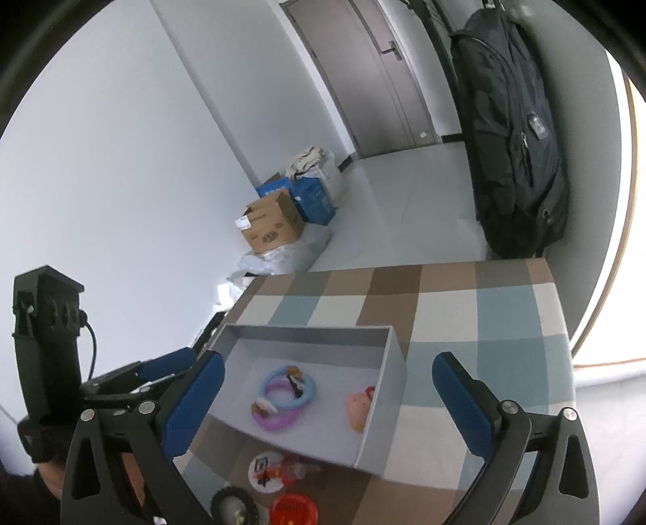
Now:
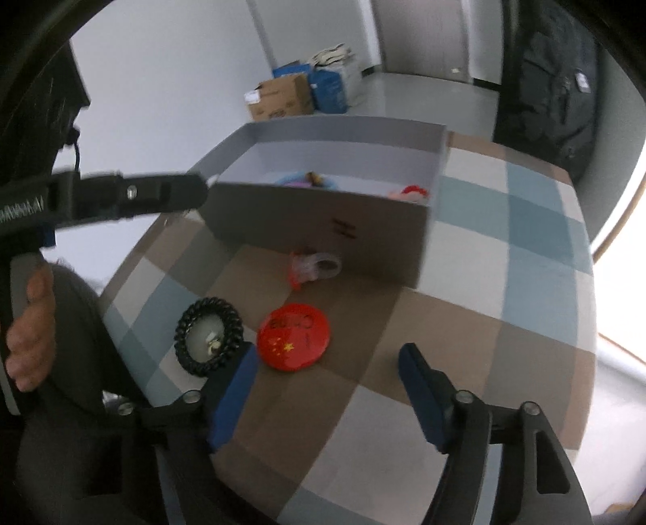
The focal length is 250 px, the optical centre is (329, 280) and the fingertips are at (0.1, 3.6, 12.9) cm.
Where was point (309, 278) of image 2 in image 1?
[296, 478]
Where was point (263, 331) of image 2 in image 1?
[273, 512]
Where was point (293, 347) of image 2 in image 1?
[293, 523]
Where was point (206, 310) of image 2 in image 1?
[230, 495]
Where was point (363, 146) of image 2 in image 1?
[326, 346]
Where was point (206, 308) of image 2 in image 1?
[229, 494]
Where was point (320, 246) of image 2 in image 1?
[302, 455]
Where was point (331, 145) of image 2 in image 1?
[300, 346]
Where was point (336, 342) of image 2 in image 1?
[323, 519]
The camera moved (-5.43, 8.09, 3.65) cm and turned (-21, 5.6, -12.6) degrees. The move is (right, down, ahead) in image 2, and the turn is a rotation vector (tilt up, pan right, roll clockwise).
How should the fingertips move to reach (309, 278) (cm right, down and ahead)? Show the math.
In image 1: (296, 478)
Lens distortion: too large to triangulate
Depth: about 14.8 cm
Right of the camera = (x - centre x) * depth / focal length = (309 - 329) * 14.8 / 250 = -1.2 cm
Down from the camera = (y - centre y) * depth / focal length = (278 - 280) * 14.8 / 250 = -0.1 cm
Offset = (right, down, depth) - fingertips = (-1.2, -0.1, 14.8) - (0.1, 3.6, 12.9) = (-1.3, -3.7, 1.9) cm
Would closing now pinch that exact spot? no
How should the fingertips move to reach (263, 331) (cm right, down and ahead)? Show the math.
In image 1: (273, 512)
Lens distortion: too large to triangulate
Depth: about 13.9 cm
Right of the camera: about -3.8 cm
Down from the camera: about 3.0 cm
Offset = (right, down, depth) - fingertips = (-3.8, 3.0, 13.9) - (0.1, 3.6, 12.9) = (-3.9, -0.6, 1.0) cm
Would closing now pinch that exact spot? maybe
